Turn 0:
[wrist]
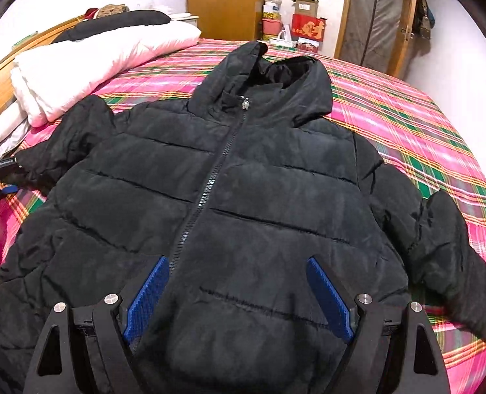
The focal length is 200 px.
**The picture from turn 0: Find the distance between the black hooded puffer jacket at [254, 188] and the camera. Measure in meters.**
The black hooded puffer jacket at [254, 188] sits about 0.206m away.

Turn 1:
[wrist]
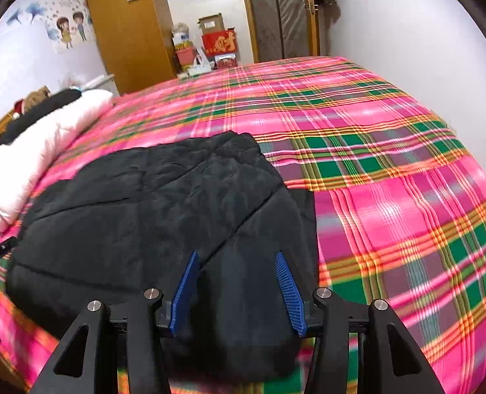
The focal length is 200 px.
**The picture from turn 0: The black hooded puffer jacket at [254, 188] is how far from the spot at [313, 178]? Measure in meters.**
Close to 0.071m.

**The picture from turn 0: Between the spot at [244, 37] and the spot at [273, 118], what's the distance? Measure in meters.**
Approximately 2.168m.

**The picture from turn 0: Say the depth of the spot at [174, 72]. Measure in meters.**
About 0.528m.

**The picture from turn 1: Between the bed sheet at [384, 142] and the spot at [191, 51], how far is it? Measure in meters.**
Just about 2.385m.

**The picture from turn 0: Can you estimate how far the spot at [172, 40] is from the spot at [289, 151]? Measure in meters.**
I'd say 0.893m.

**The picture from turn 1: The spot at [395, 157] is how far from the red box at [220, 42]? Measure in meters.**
About 2.455m apart.

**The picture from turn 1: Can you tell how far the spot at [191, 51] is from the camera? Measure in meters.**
Its depth is about 1.839m.

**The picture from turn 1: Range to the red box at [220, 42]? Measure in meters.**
About 1.869m.

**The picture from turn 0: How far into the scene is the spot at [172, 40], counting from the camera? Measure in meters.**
Approximately 0.676m.

